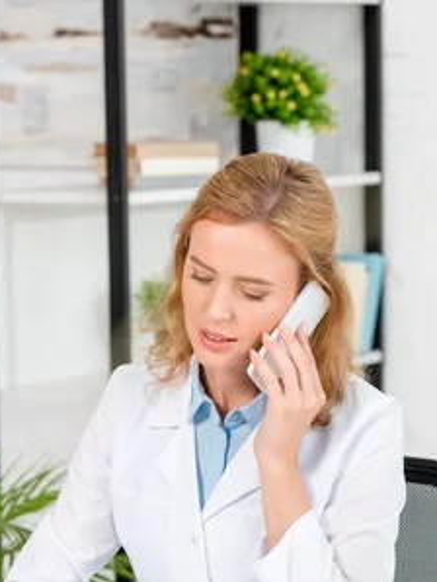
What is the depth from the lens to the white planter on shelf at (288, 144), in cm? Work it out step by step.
Edge pixels: (255, 138), (315, 142)
True span across the line of sight ≈ 11.8 cm
Apparent span = √((315 - 255)² + (142 - 138)²) = 60 px
Focal length ≈ 2950 px
Distance from the camera = focal length · true span / apparent span = 2950 · 11.8 / 60 = 580.2 cm
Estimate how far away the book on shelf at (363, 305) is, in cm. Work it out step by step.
Edge pixels: (361, 253), (369, 353)
True span across the line of sight ≈ 20.6 cm
Apparent span = √((369 - 361)² + (353 - 253)²) = 100 px
Distance from the camera = focal length · true span / apparent span = 2950 · 20.6 / 100 = 607.7 cm
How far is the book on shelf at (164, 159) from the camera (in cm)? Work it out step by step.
Edge pixels: (95, 163), (220, 158)
True span across the line of sight ≈ 23.4 cm
Apparent span = √((220 - 95)² + (163 - 158)²) = 125 px
Distance from the camera = focal length · true span / apparent span = 2950 · 23.4 / 125 = 552.2 cm
